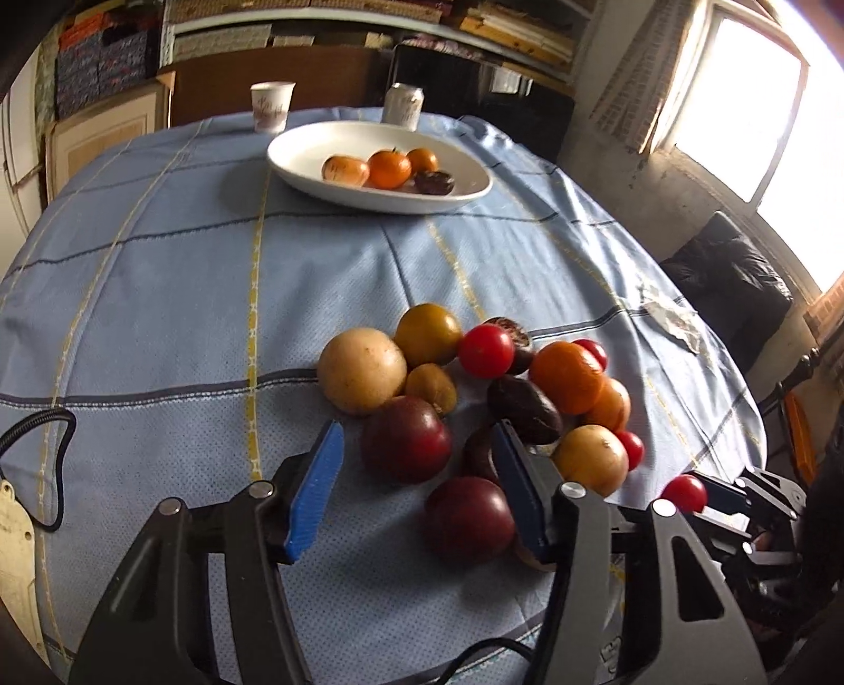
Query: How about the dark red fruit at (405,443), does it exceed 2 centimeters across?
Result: yes
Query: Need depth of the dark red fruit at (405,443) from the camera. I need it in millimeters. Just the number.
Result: 127
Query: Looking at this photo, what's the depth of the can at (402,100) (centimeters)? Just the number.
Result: 43
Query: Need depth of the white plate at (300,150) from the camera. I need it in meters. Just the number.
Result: 0.32
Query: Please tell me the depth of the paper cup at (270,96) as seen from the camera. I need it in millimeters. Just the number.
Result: 347
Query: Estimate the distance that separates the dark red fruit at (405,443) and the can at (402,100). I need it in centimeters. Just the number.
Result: 55
